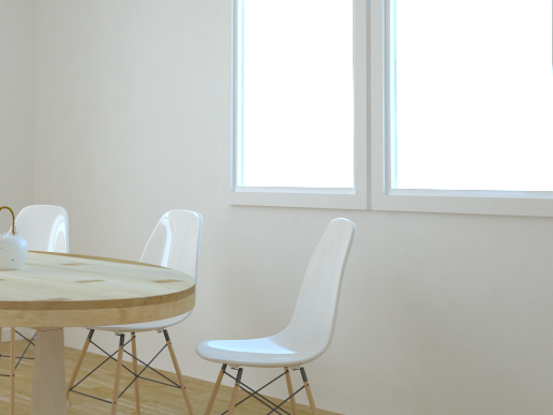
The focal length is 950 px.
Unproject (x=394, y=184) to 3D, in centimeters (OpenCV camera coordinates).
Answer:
(50, -10, 403)

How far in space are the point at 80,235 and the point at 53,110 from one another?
0.84m

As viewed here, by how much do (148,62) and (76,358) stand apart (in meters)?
1.73

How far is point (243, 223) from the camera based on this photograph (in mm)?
4696

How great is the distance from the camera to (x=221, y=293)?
4825mm

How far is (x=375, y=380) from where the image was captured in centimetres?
413

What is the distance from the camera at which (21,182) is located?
603cm

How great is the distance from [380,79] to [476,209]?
708 millimetres

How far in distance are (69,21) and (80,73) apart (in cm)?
36

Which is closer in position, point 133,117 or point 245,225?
point 245,225

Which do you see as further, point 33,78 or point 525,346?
point 33,78

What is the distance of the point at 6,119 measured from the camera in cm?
594

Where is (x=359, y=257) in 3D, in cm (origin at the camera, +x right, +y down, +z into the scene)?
(36, 22, 417)

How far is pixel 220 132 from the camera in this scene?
480 centimetres

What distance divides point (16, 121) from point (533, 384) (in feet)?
12.2

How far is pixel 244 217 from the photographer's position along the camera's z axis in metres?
4.69

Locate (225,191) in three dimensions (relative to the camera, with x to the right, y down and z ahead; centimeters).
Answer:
(-25, -8, 472)

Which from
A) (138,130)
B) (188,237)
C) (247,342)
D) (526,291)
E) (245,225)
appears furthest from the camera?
(138,130)

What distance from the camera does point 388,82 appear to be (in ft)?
13.1

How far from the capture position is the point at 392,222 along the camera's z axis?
404cm

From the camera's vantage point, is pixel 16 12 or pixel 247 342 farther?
pixel 16 12

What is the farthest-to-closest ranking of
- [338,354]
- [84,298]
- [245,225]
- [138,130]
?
[138,130] > [245,225] > [338,354] > [84,298]

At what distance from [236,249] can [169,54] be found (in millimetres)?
1156
